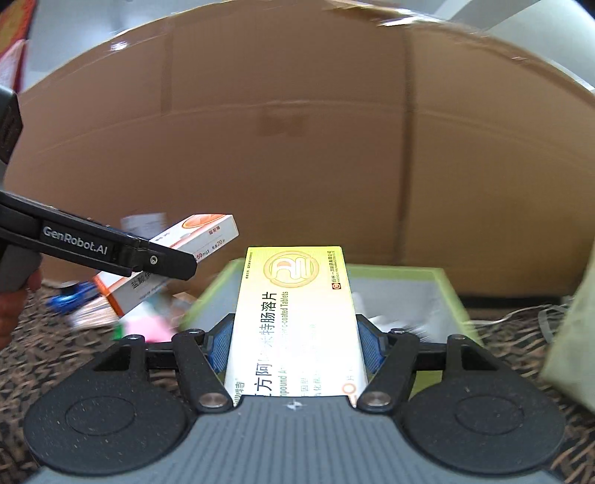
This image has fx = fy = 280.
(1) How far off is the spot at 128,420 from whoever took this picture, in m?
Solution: Measured from the camera, the spot at 128,420 is 0.043 m away.
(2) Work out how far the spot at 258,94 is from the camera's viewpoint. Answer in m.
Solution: The distance from the camera to the spot at 258,94 is 0.314 m.
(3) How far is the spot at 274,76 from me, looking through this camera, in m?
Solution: Along the camera's viewing axis, the spot at 274,76 is 0.303 m out.
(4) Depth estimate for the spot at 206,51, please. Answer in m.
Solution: The depth of the spot at 206,51 is 0.290 m.
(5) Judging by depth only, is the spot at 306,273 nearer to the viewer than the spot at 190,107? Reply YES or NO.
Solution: YES
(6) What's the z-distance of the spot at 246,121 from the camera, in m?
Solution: From where the picture was taken, the spot at 246,121 is about 0.331 m away.
